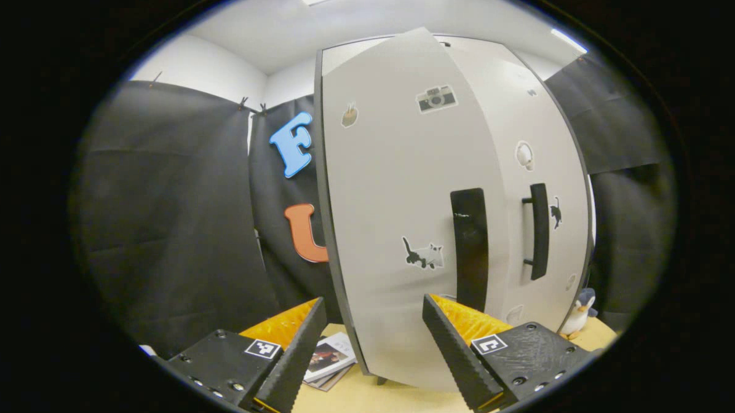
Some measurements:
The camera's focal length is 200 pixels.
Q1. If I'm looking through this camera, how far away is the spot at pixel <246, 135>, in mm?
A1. approx. 841 mm

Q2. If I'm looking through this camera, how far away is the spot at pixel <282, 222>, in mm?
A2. approx. 891 mm

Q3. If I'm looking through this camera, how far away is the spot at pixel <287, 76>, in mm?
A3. approx. 1317 mm

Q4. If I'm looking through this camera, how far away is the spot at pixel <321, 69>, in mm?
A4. approx. 334 mm

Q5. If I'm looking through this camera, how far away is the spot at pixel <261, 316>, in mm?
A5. approx. 710 mm

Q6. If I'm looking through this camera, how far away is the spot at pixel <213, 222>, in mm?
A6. approx. 642 mm

